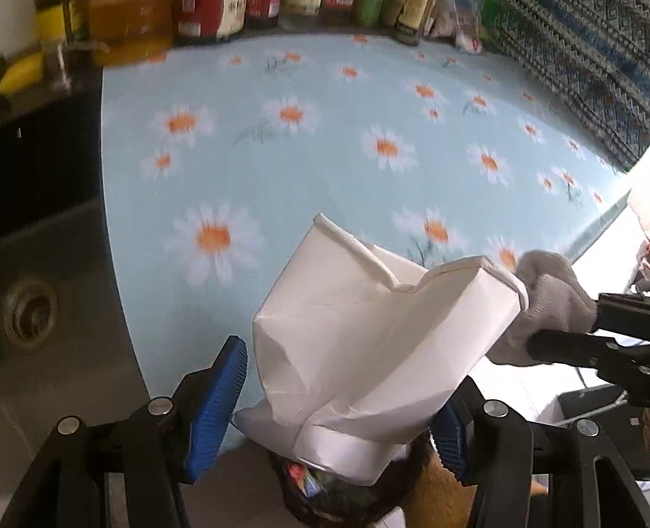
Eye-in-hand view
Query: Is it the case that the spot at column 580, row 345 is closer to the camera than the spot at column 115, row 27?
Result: Yep.
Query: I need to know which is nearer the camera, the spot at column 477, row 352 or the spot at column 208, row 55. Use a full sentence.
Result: When the spot at column 477, row 352 and the spot at column 208, row 55 are compared by distance to the camera, the closer is the spot at column 477, row 352.
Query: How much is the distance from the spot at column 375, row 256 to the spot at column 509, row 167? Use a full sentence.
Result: The straight-line distance between the spot at column 375, row 256 and the spot at column 509, row 167 is 33.4 centimeters.
